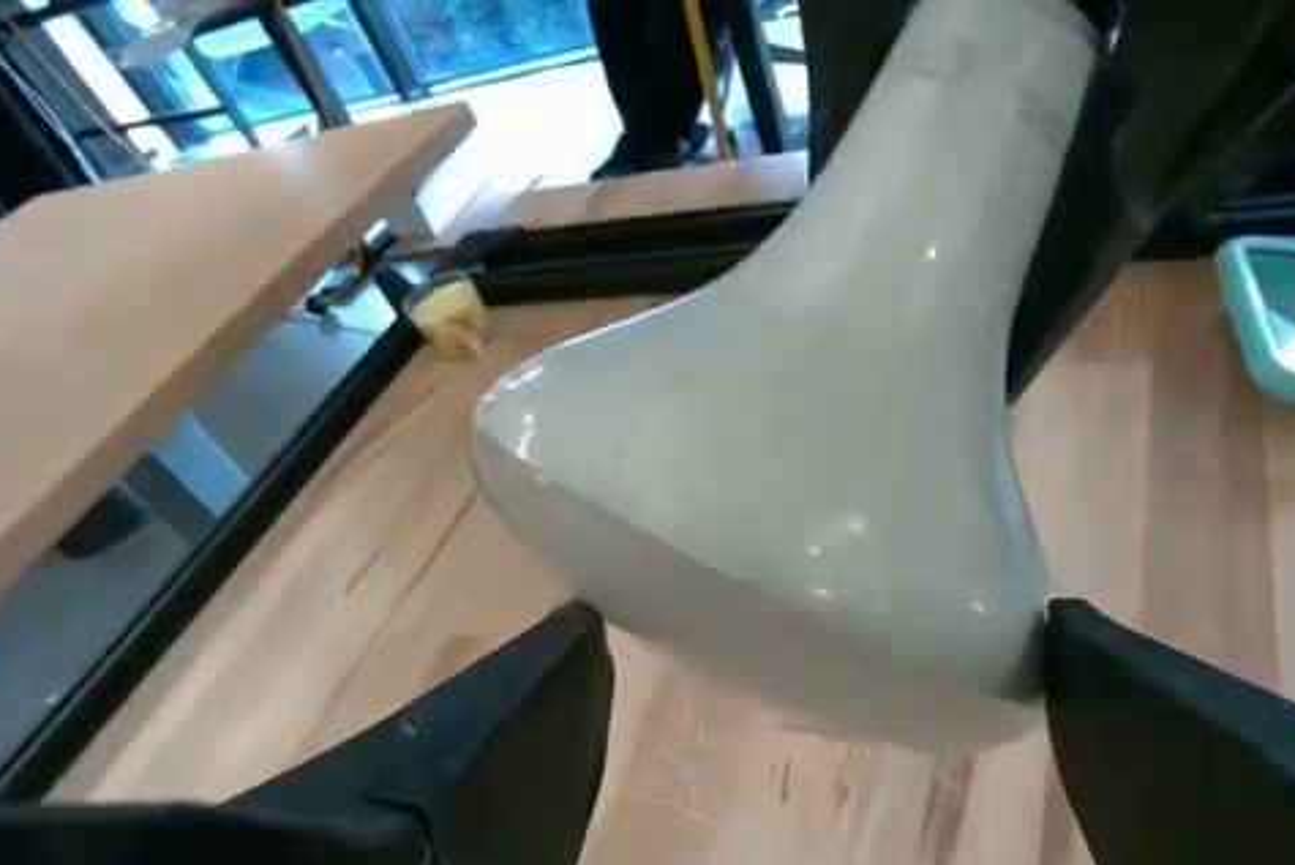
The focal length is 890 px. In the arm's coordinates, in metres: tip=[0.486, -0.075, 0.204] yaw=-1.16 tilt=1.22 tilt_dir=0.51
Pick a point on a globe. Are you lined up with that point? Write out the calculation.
Globe: at (772, 519)
Where the gripper would land, going straight down: (806, 652)
Error right in the picture: about 0.002 m
Error up in the picture: about -0.001 m
Picture right, in the arm's axes = (cos(yaw), sin(yaw)) = (cos(-1.16), sin(-1.16)) = (0.399, -0.917)
Picture up, in the arm's axes = (-sin(yaw), cos(yaw)) = (0.917, 0.399)
Move = error right * picture right + error up * picture up = 0.002 * (0.399, -0.917) + (-0.001) * (0.917, 0.399) = (0.000, -0.002) m
Target = tip + move = (0.486, -0.075) + (0.000, -0.002) = (0.486, -0.077) m
Length of the move = sqrt(0.000^2 + (-0.002)^2) = 0.002 m
Lined up (within 0.02 m)? 0.002 < 0.02, so yes
